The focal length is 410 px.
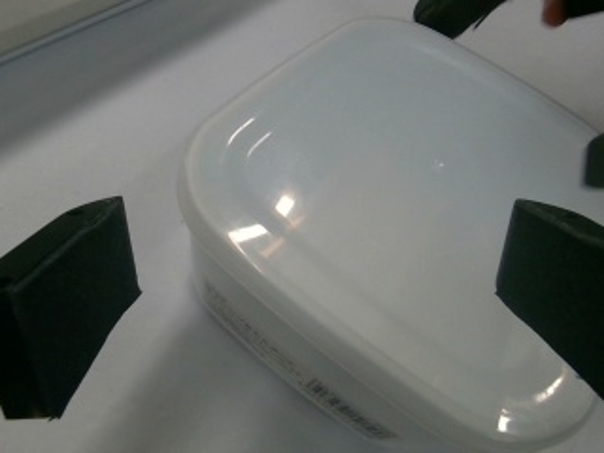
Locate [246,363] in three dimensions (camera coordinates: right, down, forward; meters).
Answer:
(-0.019, 0.047, 0.141)

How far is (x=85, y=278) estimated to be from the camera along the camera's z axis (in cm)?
7.6

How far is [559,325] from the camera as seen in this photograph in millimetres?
81

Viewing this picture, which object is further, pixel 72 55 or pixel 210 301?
pixel 72 55

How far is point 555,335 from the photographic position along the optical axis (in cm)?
8.2

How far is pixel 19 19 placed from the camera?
0.18m

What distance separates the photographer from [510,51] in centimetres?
29.9

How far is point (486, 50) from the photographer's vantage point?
294mm

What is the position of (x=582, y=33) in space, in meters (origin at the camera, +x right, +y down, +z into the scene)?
(0.233, -0.161, 0.345)

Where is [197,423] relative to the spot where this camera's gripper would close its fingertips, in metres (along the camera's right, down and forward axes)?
(-0.039, 0.060, 0.016)

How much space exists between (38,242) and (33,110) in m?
0.14

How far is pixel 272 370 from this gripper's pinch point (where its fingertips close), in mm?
59

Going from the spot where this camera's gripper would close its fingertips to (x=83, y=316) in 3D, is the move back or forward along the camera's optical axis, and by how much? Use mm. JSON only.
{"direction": "back", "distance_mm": 36}

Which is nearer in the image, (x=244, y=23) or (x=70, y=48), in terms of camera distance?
(x=70, y=48)

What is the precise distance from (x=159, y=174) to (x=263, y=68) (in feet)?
0.31

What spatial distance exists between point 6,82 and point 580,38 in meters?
0.40

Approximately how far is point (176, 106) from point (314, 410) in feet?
0.49

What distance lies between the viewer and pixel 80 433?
0.12 m

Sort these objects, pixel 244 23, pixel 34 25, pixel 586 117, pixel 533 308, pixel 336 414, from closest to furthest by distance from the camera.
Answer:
pixel 533 308
pixel 336 414
pixel 34 25
pixel 244 23
pixel 586 117

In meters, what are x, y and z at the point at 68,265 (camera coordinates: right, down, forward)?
(-0.042, 0.007, 0.071)

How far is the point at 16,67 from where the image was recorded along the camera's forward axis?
0.613 ft

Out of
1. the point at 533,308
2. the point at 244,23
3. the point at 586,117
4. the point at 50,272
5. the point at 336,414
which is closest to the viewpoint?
the point at 50,272

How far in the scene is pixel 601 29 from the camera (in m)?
0.36

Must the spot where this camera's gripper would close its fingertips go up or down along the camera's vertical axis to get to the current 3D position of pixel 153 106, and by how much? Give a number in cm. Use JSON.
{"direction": "up", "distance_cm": 5.9}

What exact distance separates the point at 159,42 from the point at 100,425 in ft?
0.62

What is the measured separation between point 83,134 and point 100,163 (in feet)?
0.06

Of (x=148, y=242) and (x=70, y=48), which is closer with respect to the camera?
(x=148, y=242)
